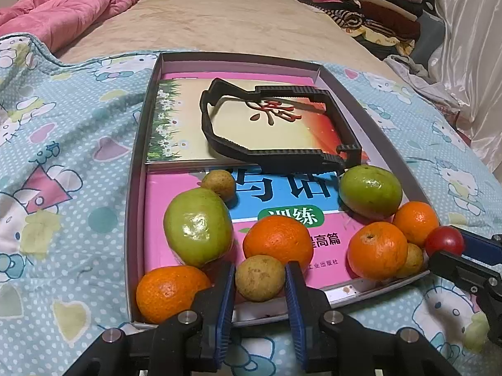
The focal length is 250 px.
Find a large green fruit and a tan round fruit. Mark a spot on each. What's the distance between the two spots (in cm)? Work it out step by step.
Large green fruit: pixel (197, 219), depth: about 12.6 cm
Tan round fruit: pixel (260, 275), depth: about 10.9 cm
Gap across the image: about 4.0 cm
Depth gap = 12.6 - 10.9 = 1.7 cm
Distance = sqrt(gap across the image^2 + depth gap^2) = sqrt(4.0^2 + 1.7^2) = 4.3 cm
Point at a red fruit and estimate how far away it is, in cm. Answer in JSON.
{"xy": [446, 237], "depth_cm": 13.5}
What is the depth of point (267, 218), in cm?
14.4
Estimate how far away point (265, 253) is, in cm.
13.1
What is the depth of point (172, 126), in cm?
20.1
